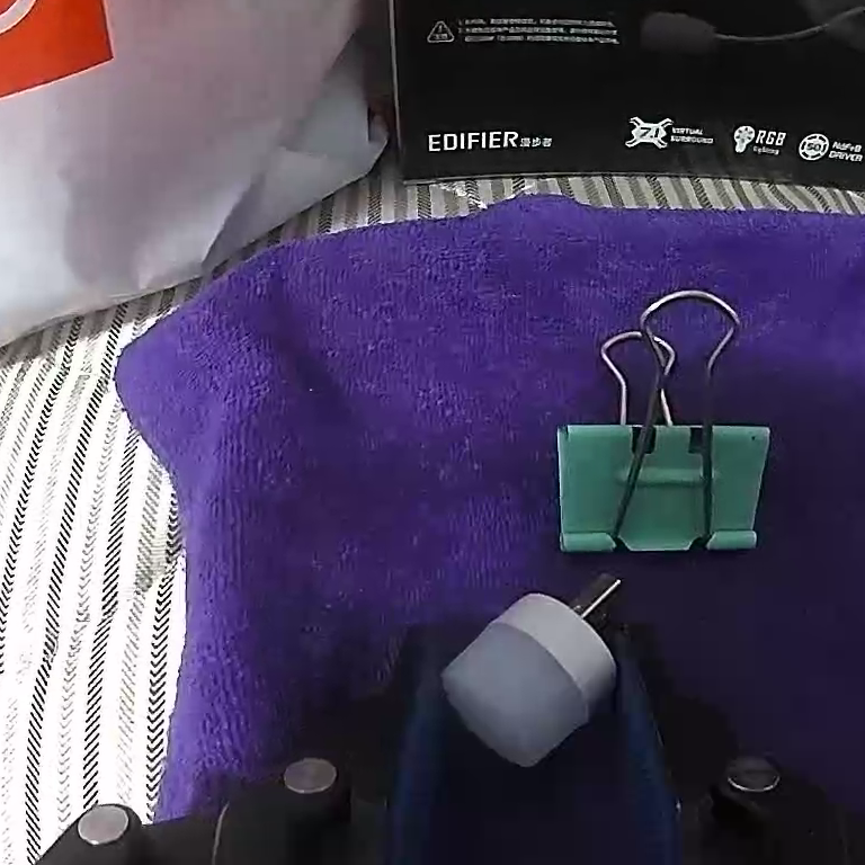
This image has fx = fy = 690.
Prompt: Reading the photo left to right like a line of English text, do you come to the green binder clip before or after the photo's centre?
Response: After.

Prompt: Which vertical rule-of-thirds line is the green binder clip nearer to: right or left?
Response: Right.

